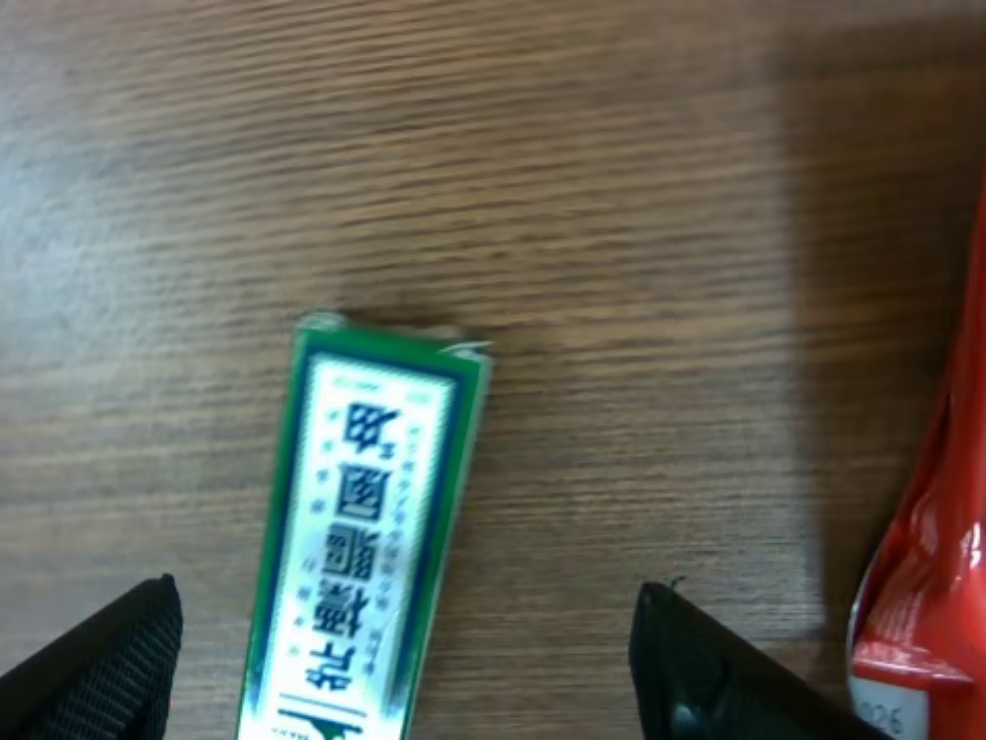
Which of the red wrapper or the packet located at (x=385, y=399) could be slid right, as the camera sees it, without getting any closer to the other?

the red wrapper

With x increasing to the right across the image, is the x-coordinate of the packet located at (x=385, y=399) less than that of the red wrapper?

yes

